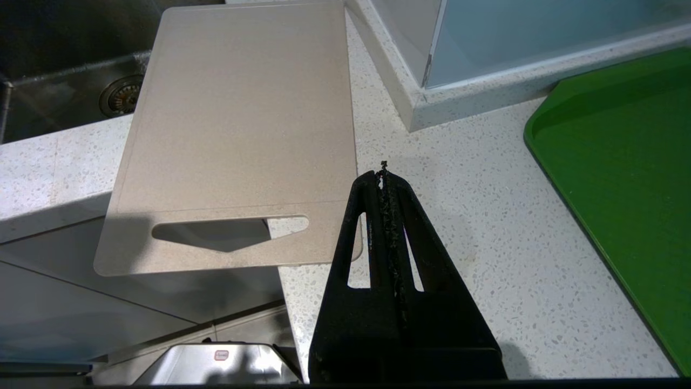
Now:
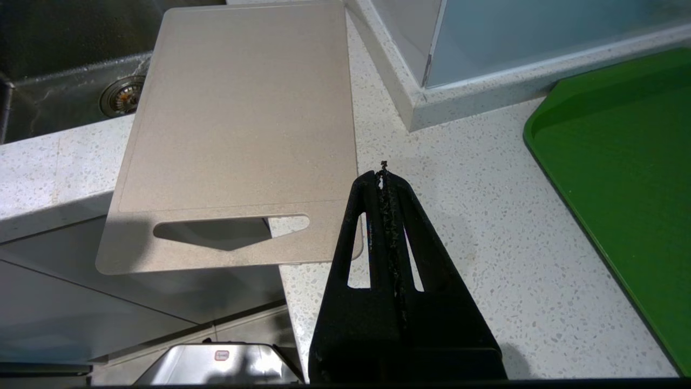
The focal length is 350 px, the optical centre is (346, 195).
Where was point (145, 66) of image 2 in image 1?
[144, 65]
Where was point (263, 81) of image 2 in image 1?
[262, 81]
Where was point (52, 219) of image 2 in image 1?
[50, 220]
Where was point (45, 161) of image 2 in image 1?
[43, 161]
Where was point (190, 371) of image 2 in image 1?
[190, 371]
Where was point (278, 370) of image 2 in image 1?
[278, 369]
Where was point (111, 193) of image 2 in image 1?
[109, 194]
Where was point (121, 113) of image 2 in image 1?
[120, 113]
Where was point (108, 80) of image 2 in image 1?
[106, 79]
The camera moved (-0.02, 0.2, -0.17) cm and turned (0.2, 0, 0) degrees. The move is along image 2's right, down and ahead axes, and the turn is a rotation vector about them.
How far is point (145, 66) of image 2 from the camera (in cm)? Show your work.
Match in image 1: (144, 65)
Lens distortion: small
Corrected for the turn = (144, 65) rotated by (-0.2, 0, 0) degrees = (144, 66)
Disparity in x = 144 − 145 = -1 px, too small to triangulate
Depth by eye ≈ 76.3 cm
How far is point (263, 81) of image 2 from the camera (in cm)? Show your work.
Match in image 1: (262, 81)
Lens distortion: small
Corrected for the turn = (262, 81) rotated by (-0.2, 0, 0) degrees = (262, 82)
Disparity in x = 262 − 263 = -1 px, too small to triangulate
Depth by eye ≈ 42.3 cm
